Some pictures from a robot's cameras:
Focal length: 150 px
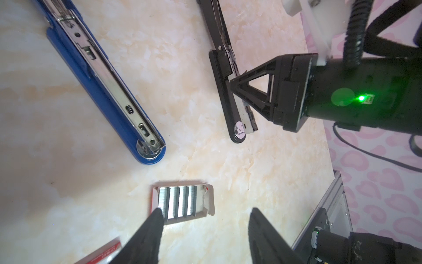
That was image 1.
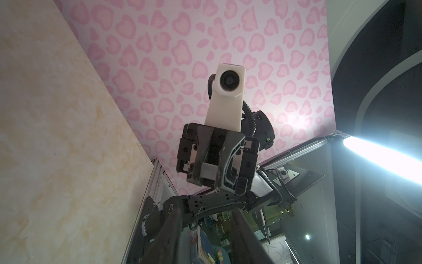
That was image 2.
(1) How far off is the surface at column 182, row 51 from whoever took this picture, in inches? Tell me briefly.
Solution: 23.5 inches, roughly.
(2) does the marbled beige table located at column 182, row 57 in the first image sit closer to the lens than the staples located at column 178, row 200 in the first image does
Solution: no
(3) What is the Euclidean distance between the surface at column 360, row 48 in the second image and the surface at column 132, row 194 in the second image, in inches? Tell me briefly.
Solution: Looks like 100.0 inches.
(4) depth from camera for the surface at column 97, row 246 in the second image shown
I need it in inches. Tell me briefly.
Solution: Approximately 11.8 inches.
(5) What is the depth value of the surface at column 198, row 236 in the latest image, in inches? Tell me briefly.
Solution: About 28.4 inches.
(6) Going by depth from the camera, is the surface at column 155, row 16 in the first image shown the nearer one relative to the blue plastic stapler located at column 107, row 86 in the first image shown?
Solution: no
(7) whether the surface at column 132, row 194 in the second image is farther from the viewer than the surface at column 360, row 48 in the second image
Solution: no
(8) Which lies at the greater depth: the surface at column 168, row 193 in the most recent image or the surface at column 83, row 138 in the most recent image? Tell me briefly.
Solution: The surface at column 168, row 193 in the most recent image, it's more distant.
